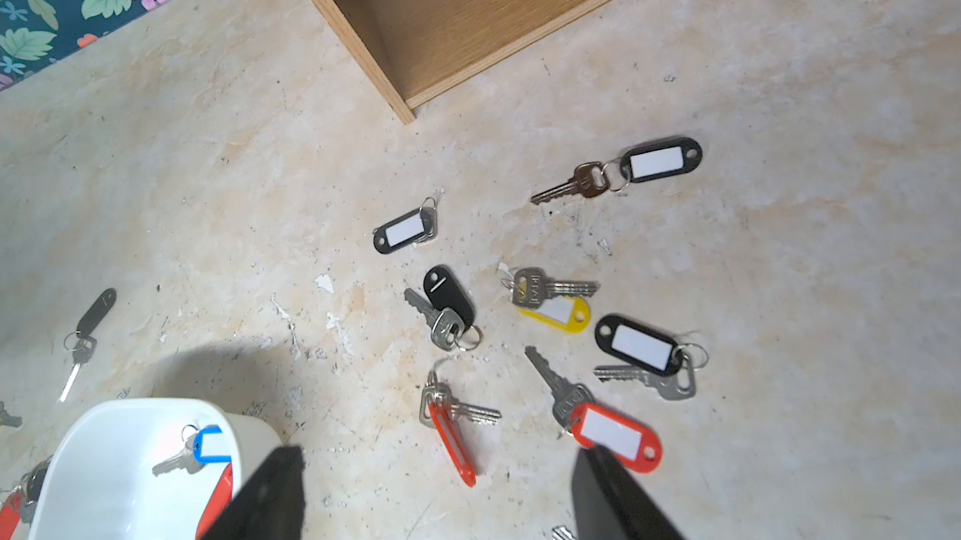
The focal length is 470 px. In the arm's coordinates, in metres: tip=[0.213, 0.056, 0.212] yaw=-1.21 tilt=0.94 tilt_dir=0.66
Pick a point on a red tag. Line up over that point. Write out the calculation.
Red tag: pixel (605, 428)
Spot straight below the gripper: (559, 445)
Gap right in the image ≈ 0.027 m
Gap up in the image ≈ 0.008 m
Image right, in the arm's axes = (cos(yaw), sin(yaw)) = (cos(-1.21), sin(-1.21)) = (0.353, -0.936)
Image up, in the arm's axes = (-sin(yaw), cos(yaw)) = (0.936, 0.353)
Move = gap right · image right + gap up · image up = 0.027 · (0.353, -0.936) + 0.008 · (0.936, 0.353) = (0.017, -0.022) m
New position = tip + move = (0.213, 0.056) + (0.017, -0.022) = (0.230, 0.034) m
Distance to move = √(0.017² + (-0.022)²) = 0.028 m
Lined up to begin with (within 0.02 m)? 0.028 ≥ 0.02, so no
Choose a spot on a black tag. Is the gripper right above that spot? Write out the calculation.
Black tag: pixel (637, 344)
Spot straight below the gripper: (559, 445)
Gap right in the image ≈ 0.050 m
Gap up in the image ≈ 0.050 m
Image right, in the arm's axes = (cos(yaw), sin(yaw)) = (cos(-1.21), sin(-1.21)) = (0.353, -0.936)
Image up, in the arm's axes = (-sin(yaw), cos(yaw)) = (0.936, 0.353)
Move = gap right · image right + gap up · image up = 0.050 · (0.353, -0.936) + 0.050 · (0.936, 0.353) = (0.064, -0.029) m
New position = tip + move = (0.213, 0.056) + (0.064, -0.029) = (0.277, 0.027) m
Distance to move = √(0.064² + (-0.029)²) = 0.070 m
Lined up (within 0.02 m)? 0.070 ≥ 0.02, so no
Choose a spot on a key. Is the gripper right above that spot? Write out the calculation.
Key: pixel (587, 184)
Spot straight below the gripper: (559, 445)
Gap right in the image ≈ 0.034 m
Gap up in the image ≈ 0.150 m
Image right, in the arm's axes = (cos(yaw), sin(yaw)) = (cos(-1.21), sin(-1.21)) = (0.353, -0.936)
Image up, in the arm's axes = (-sin(yaw), cos(yaw)) = (0.936, 0.353)
Move = gap right · image right + gap up · image up = 0.034 · (0.353, -0.936) + 0.150 · (0.936, 0.353) = (0.152, 0.021) m
New position = tip + move = (0.213, 0.056) + (0.152, 0.021) = (0.365, 0.077) m
Distance to move = √(0.152² + 0.021²) = 0.153 m
Lined up (within 0.02 m)? 0.153 ≥ 0.02, so no
